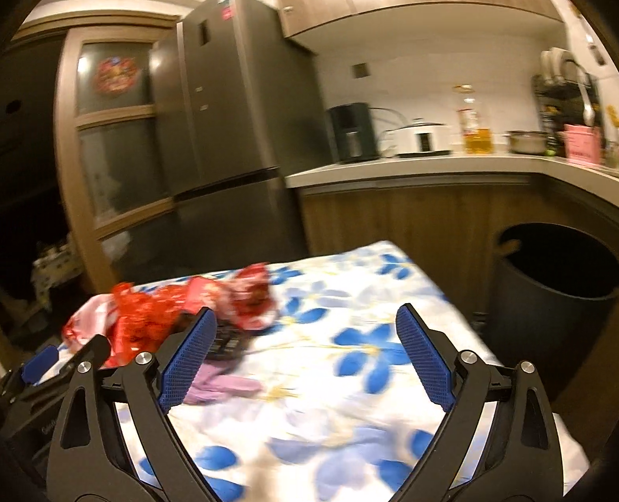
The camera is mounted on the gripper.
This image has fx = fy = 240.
> What is the distance between the camera and point [215, 397]? Tell me briefly.
Approximately 194 millimetres.
> Give me the range from the camera to point [200, 242]. Tell me briefly.
I'd estimate 1171 millimetres.
> Need depth of point [261, 183] from the camera. Tell me briefly.
Maybe 850 millimetres.
> I want the depth gap: how far behind point [405, 231] is point [381, 139]? Tell me briefly.
That's about 313 millimetres.
> Is point [220, 338] nearer to the point the photo was taken from than point [179, 235]? Write 1 for yes and 0 for no.
1
